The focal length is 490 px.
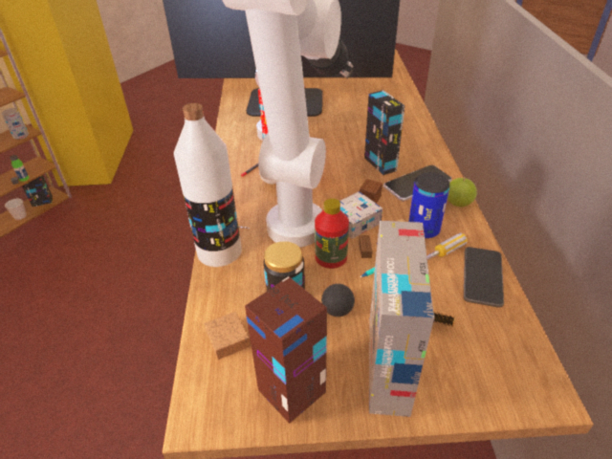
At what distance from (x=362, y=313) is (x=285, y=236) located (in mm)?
220

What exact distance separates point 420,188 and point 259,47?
401 mm

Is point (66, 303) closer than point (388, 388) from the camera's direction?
No

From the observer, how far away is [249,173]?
3.848 feet

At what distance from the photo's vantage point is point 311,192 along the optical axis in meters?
0.940

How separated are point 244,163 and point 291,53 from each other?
527 mm

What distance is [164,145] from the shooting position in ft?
9.157

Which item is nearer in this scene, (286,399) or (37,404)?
(286,399)

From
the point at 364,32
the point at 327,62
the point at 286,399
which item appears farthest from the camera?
the point at 364,32

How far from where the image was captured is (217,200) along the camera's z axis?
2.753 ft

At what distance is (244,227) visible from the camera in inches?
40.16

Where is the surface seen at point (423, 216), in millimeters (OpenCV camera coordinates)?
(228, -25, 946)

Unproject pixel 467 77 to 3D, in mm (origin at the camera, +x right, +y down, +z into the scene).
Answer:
(495, -466, 1495)

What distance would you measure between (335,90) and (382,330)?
42.58 inches

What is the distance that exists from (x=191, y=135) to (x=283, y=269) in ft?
0.855

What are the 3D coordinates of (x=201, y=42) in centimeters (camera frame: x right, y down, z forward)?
(-28.7, -51.3, 133.6)

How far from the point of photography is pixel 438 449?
56.91 inches

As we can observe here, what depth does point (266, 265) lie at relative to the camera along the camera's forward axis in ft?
2.704

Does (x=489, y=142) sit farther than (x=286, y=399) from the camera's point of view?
Yes

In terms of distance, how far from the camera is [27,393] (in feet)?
5.299

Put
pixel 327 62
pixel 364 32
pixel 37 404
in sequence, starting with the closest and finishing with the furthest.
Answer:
pixel 327 62, pixel 364 32, pixel 37 404

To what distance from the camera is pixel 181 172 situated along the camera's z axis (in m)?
0.809

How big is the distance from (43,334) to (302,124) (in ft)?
4.888
